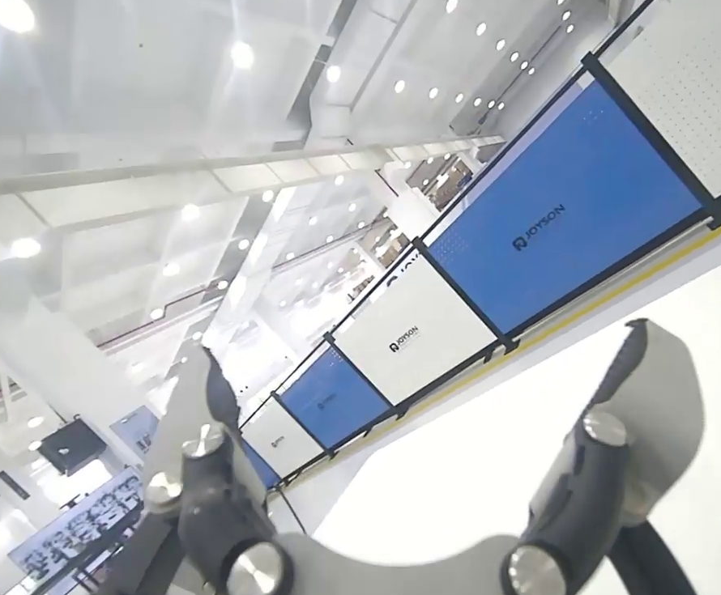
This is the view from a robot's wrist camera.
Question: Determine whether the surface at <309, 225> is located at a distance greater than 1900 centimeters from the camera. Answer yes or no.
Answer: no

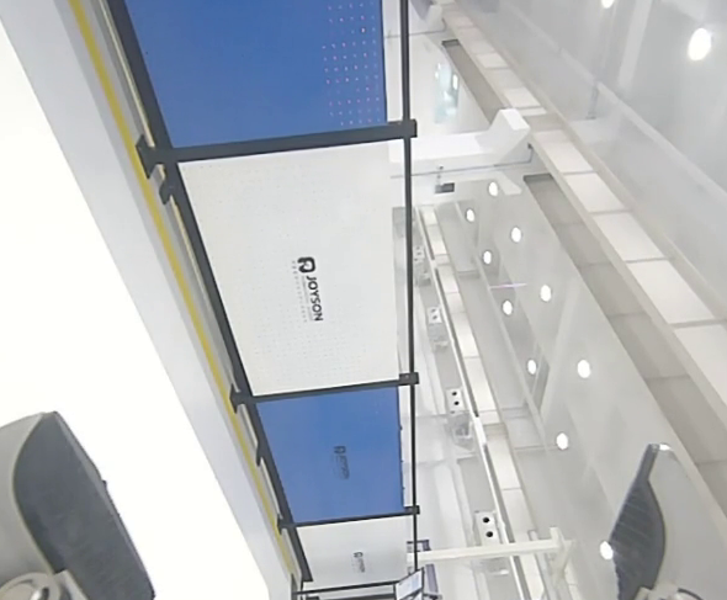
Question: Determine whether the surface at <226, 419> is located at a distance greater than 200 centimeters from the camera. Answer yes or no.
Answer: yes

